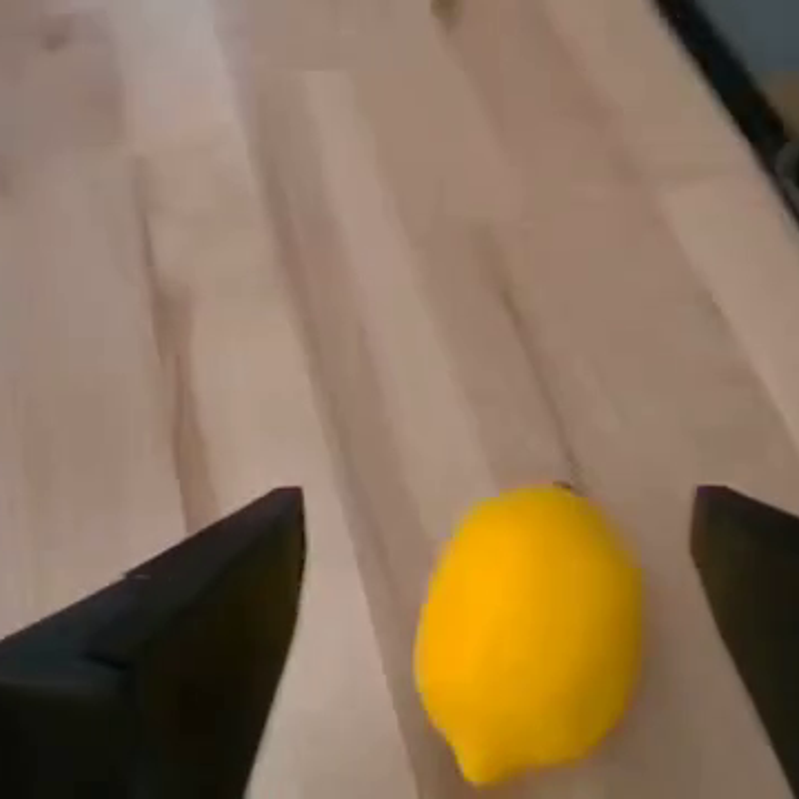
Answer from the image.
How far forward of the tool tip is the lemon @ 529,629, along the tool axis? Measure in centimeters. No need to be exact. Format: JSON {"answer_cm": 3}
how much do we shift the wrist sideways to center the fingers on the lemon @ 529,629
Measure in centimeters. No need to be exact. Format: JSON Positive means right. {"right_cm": 1}
